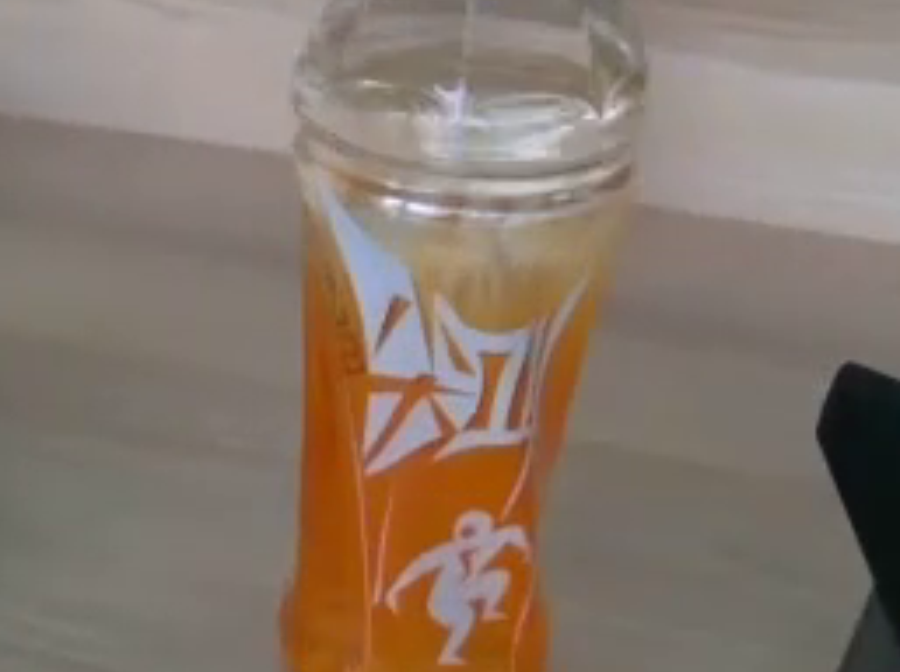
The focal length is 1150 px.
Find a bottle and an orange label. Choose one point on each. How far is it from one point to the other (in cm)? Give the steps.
Bottle: pixel (467, 82), depth ≈ 19.2 cm
Orange label: pixel (453, 292), depth ≈ 20.6 cm
Gap across the image ≈ 3.4 cm
Depth gap = 20.6 − 19.2 = 1.4 cm
Straight-line distance = √(gap across the image² + depth gap²) = √(3.4² + 1.4²) = 3.7 cm
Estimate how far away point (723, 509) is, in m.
0.388
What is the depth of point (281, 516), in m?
0.378
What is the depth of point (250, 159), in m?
0.625
